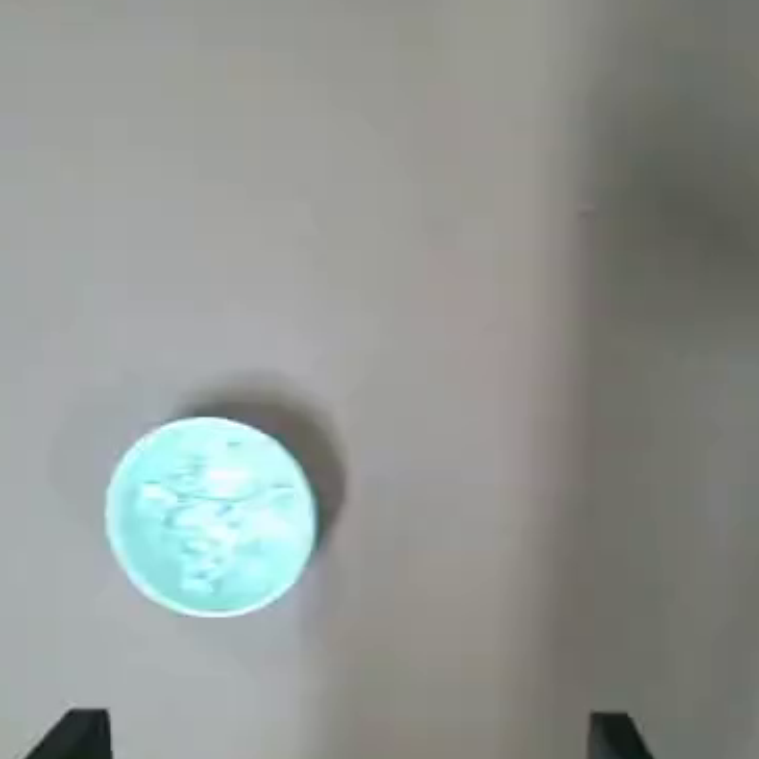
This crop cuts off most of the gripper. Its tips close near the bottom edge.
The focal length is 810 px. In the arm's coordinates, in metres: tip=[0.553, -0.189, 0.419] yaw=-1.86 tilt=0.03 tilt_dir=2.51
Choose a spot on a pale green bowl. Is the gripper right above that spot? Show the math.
Pale green bowl: at (211, 503)
Where the gripper would land: (402, 441)
Offset right in the picture ≈ -0.132 m
Offset up in the picture ≈ -0.043 m
Picture right, in the arm's axes = (cos(yaw), sin(yaw)) = (cos(-1.86), sin(-1.86)) = (-0.285, -0.958)
Picture up, in the arm's axes = (-sin(yaw), cos(yaw)) = (0.958, -0.285)
Move = offset right × picture right + offset up × picture up = -0.132 × (-0.285, -0.958) + (-0.043) × (0.958, -0.285) = (-0.004, 0.139) m
New position = tip + move = (0.553, -0.189) + (-0.004, 0.139) = (0.549, -0.050) m
Distance to move = √((-0.004)² + 0.139²) = 0.139 m
Lined up (within 0.02 m)? 0.139 ≥ 0.02, so no
